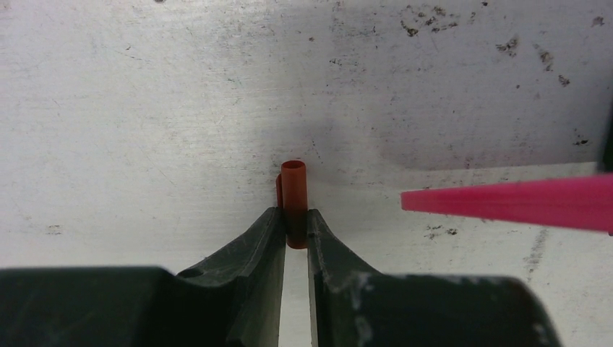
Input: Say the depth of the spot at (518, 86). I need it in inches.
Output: 5.0 inches.
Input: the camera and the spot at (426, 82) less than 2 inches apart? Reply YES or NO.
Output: NO.
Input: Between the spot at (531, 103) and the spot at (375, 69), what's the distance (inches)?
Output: 2.7 inches.
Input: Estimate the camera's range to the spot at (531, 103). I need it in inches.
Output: 5.2 inches.
